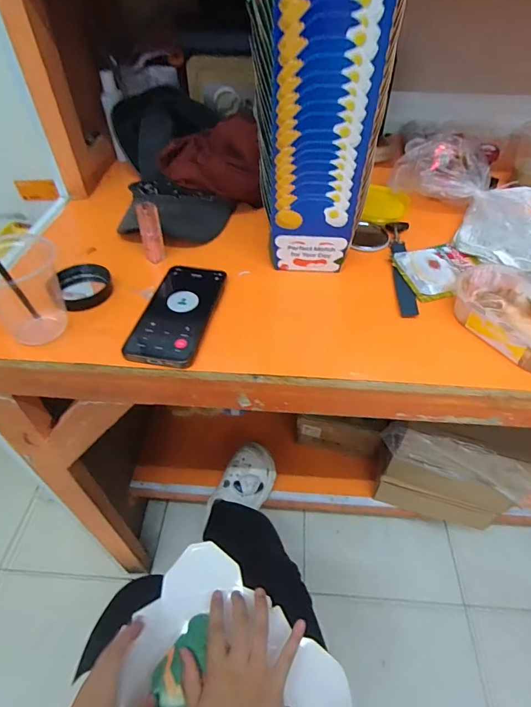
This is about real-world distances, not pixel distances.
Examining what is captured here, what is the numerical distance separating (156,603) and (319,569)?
0.66 metres

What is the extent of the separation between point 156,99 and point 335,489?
3.224 ft

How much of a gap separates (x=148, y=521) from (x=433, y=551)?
76.5 cm

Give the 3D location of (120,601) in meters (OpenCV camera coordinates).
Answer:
(-0.185, 0.315, 0.540)

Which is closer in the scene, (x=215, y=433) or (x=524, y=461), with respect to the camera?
(x=524, y=461)

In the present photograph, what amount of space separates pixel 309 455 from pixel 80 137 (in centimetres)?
89.1

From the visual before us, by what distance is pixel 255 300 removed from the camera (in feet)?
1.82

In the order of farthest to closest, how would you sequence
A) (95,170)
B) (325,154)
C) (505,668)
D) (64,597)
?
1. (64,597)
2. (505,668)
3. (95,170)
4. (325,154)

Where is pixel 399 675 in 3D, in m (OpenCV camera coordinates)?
(0.299, 0.714, 0.944)

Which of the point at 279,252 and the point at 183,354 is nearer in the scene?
the point at 183,354

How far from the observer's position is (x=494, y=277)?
1.600ft

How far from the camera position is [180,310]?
0.47 meters

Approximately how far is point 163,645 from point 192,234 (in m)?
0.53

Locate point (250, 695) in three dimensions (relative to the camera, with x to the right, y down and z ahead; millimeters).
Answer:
(-14, 335, 420)

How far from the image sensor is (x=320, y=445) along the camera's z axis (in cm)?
109.7

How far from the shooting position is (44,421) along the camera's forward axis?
1.799 feet

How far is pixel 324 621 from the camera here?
39.06 inches

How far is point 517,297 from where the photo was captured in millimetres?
484

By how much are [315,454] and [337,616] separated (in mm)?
372

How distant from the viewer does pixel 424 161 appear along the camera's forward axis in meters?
0.62

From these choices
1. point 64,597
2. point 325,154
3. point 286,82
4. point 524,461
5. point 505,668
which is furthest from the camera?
point 64,597

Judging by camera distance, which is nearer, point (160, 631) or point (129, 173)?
point (160, 631)

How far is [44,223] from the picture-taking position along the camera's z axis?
597mm
